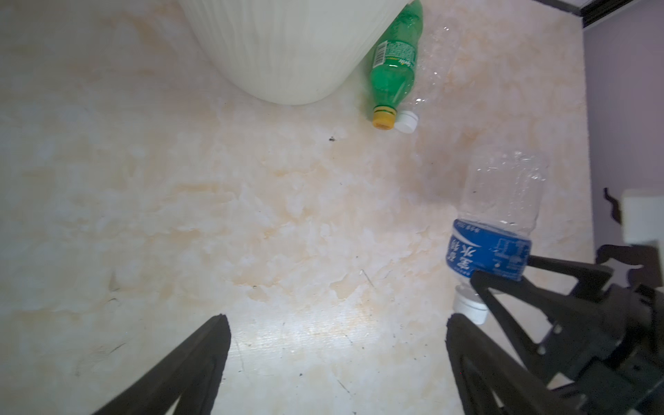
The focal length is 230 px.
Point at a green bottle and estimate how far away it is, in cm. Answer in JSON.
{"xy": [391, 71], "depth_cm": 29.8}
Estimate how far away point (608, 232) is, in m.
0.516
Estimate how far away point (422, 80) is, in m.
0.373
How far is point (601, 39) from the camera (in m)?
0.519
